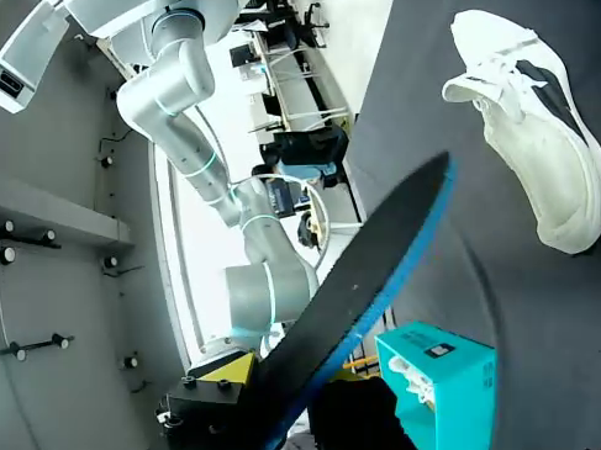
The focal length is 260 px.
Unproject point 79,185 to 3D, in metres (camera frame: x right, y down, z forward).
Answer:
(-2.586, -0.573, 2.250)

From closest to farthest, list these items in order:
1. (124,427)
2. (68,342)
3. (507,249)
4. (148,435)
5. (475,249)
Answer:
(507,249) < (475,249) < (68,342) < (124,427) < (148,435)

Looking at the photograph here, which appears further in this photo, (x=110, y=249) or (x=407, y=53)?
(x=110, y=249)

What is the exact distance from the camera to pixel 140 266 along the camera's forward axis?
9.167 ft

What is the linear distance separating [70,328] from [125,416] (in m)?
1.196

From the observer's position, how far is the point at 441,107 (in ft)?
1.236

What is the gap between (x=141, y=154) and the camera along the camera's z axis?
309.5 cm

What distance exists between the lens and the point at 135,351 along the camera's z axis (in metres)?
2.521

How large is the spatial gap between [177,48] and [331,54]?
298.1 cm

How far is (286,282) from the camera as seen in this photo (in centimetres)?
38.5

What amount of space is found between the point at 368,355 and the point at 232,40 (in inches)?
223.15

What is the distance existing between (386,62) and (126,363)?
3447 millimetres

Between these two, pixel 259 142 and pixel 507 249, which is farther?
pixel 259 142

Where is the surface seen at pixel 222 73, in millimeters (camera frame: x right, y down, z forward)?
(-1254, -2636, 3771)

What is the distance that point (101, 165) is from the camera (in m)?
2.772

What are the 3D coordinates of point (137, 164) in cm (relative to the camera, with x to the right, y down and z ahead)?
(-224.0, -91.6, 307.1)

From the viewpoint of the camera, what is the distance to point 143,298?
2731 mm

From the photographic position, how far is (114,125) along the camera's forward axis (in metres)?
3.084

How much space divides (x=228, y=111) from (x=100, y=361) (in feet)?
12.316

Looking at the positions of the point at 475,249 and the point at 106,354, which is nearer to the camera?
the point at 475,249

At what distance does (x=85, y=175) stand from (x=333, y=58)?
332.1 cm

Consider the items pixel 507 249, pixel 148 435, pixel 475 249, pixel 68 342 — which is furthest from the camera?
pixel 148 435

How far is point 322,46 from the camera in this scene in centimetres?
278.7
